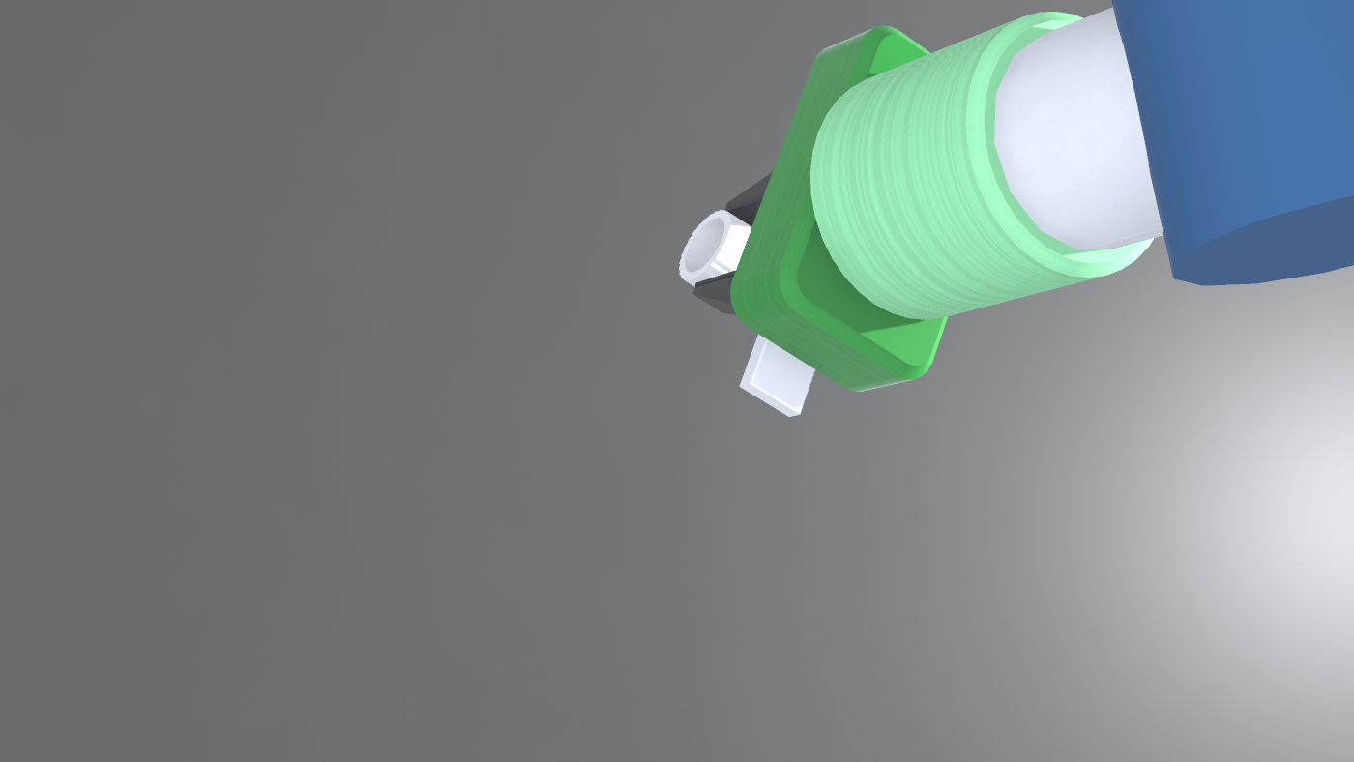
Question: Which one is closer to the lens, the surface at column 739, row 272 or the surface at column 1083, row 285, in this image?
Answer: surface at column 739, row 272

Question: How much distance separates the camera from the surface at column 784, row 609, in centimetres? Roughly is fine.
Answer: 107

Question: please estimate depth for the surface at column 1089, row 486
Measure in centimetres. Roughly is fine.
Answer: 108

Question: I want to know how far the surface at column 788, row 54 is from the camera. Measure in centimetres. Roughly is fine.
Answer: 112

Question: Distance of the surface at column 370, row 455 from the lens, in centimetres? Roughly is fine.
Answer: 108

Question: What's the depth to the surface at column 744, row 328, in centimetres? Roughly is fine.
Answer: 109

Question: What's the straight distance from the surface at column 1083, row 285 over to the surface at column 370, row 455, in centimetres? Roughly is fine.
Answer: 32

